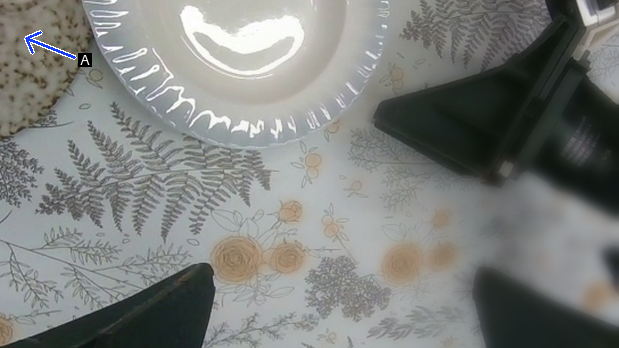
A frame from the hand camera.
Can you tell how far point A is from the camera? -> 10.2 inches
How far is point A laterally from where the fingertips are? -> left: 7.4 inches
